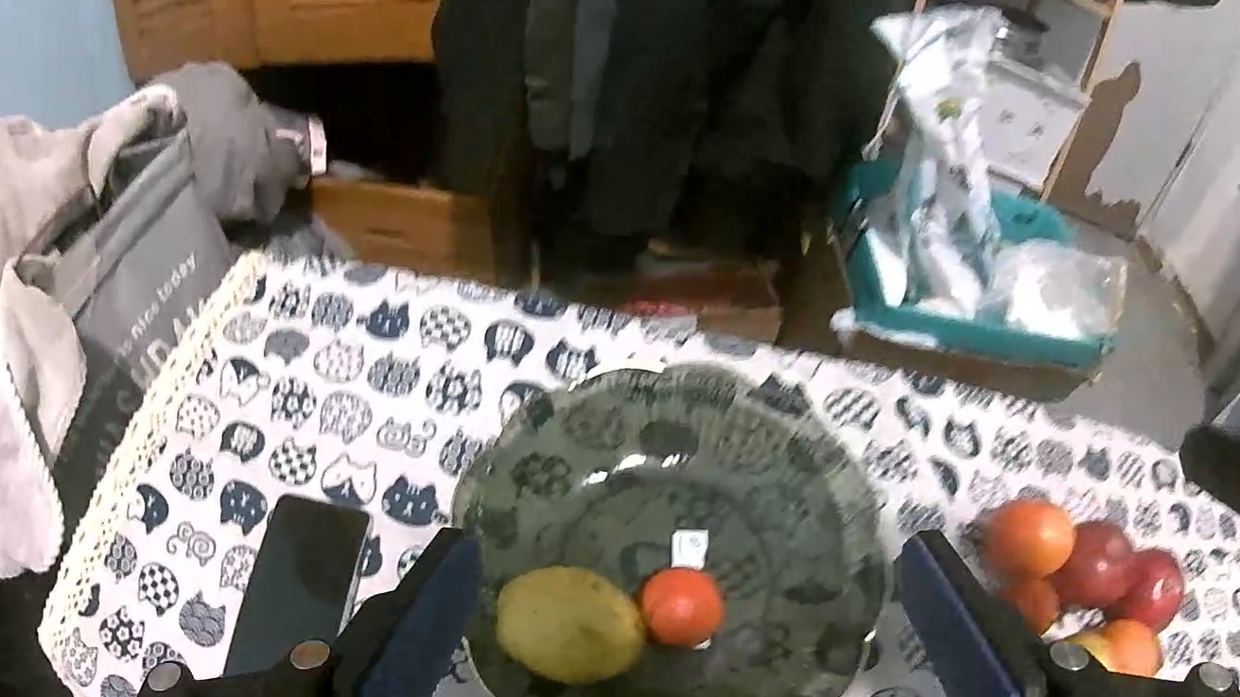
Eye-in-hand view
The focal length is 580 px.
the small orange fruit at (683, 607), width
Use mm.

45 millimetres

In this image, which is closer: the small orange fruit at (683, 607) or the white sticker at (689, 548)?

the small orange fruit

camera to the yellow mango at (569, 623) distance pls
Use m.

0.259 metres

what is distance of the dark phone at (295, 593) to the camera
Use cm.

27.6 centimetres

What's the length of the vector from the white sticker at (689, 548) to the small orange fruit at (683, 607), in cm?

6.4 centimetres

